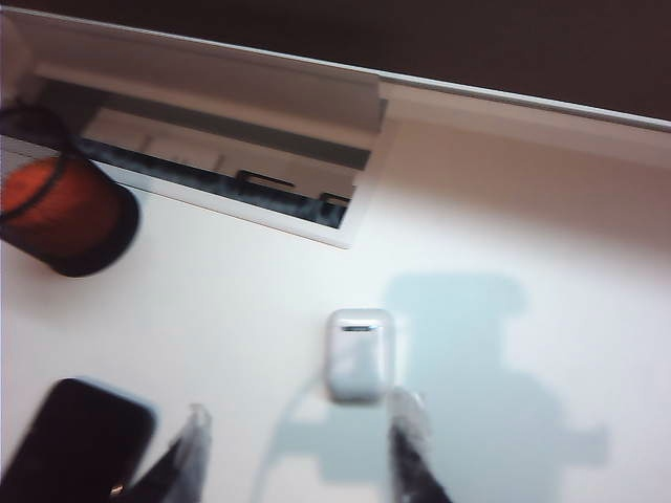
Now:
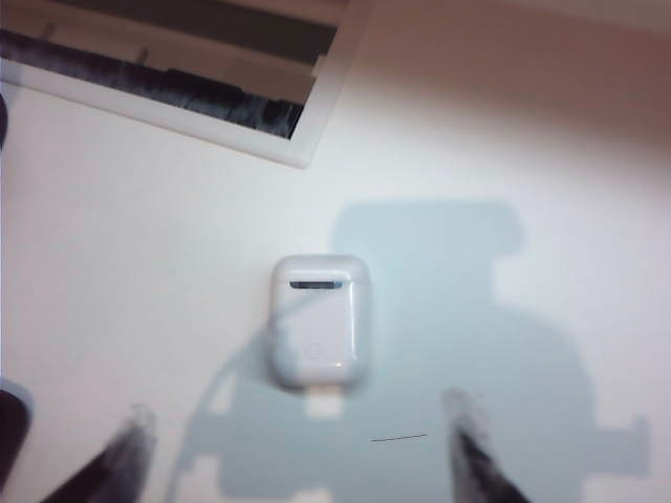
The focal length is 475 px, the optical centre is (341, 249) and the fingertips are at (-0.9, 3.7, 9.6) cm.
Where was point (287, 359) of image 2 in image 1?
[338, 382]
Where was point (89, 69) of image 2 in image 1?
[198, 180]
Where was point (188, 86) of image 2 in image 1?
[267, 193]
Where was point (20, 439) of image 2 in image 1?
[146, 438]
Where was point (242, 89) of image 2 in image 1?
[305, 194]
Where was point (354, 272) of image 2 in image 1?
[384, 321]
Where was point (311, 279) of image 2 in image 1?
[354, 324]
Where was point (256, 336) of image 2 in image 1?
[315, 366]
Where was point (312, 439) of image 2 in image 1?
[356, 440]
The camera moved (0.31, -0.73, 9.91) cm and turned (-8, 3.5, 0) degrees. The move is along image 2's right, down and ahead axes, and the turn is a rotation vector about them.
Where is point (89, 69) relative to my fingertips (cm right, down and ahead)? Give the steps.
In image 1: (198, 180)
Lens distortion: small
Without the rotation = (198, 180) rotated by (8, -3.5, 0) degrees = (161, 108)
Disparity in x = 161 − 89 = 72 px
Pixels from centre = 161 − 341 = -180 px
Depth = (focal length × move right − pixels from centre × move ahead) ÷ disparity = (475 × 0.31 − (-180) × 9.91) ÷ 72 = (147.25 − (-1783.8)) ÷ 72 = 1931.05 ÷ 72 = 26.8 cm
Right of the camera = (x − centre x) × depth ÷ focal length = (89 − 341) × 26.8 ÷ 475 = -14.2 cm
Down from the camera = (y − centre y) × depth ÷ focal length = (69 − 249) × 26.8 ÷ 475 = -10.2 cm
Offset = (right, down, depth) − fingertips = (-14.2, -10.2, 26.8) − (-0.9, 3.7, 9.6) = (-13.3, -13.9, 17.2) cm
Between the fingers? no
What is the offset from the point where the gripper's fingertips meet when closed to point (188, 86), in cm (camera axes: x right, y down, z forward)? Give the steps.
In image 1: (267, 193)
Lens distortion: small
Without the rotation = (267, 193) rotated by (8, -3.5, 0) degrees = (234, 123)
Disparity in x = 234 − 188 = 46 px
Pixels from centre = 234 − 341 = -107 px
Depth = (focal length × move right − pixels from centre × move ahead) ÷ disparity = (475 × 0.31 − (-107) × 9.91) ÷ 46 = (147.25 − (-1060.37)) ÷ 46 = 1207.62 ÷ 46 = 26.3 cm
Right of the camera = (x − centre x) × depth ÷ focal length = (188 − 341) × 26.3 ÷ 475 = -8.5 cm
Down from the camera = (y − centre y) × depth ÷ focal length = (86 − 249) × 26.3 ÷ 475 = -9.0 cm
Offset = (right, down, depth) − fingertips = (-8.5, -9.0, 26.3) − (-0.9, 3.7, 9.6) = (-7.6, -12.7, 16.7) cm
Between the fingers? no
